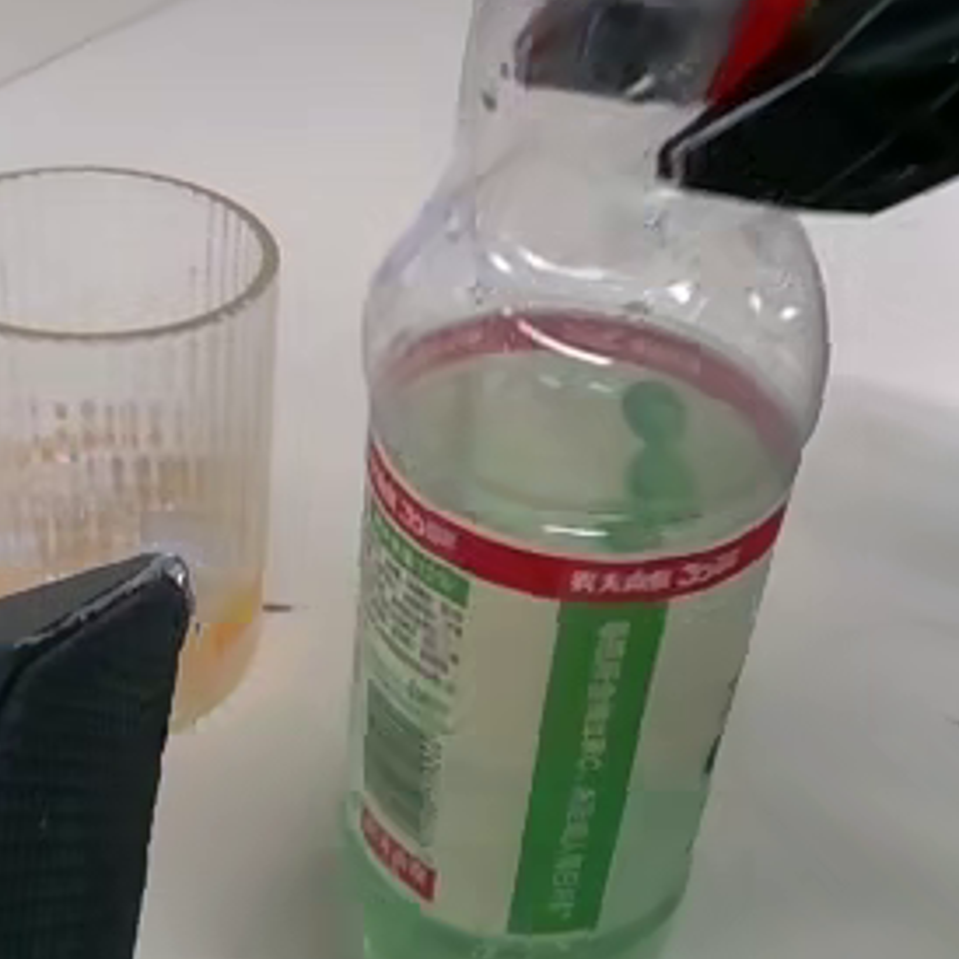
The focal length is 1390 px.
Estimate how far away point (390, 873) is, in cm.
22.4
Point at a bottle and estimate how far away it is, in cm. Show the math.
Location: (596, 341)
Edges: (366, 343), (824, 374)
Apparent span = √((824 − 366)² + (374 − 343)²) = 459 px
True span ≈ 6.2 cm
Distance from the camera = focal length × true span / apparent span = 1390 × 6.2 / 459 = 18.8 cm
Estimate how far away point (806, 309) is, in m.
0.185
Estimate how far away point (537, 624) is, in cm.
18.7
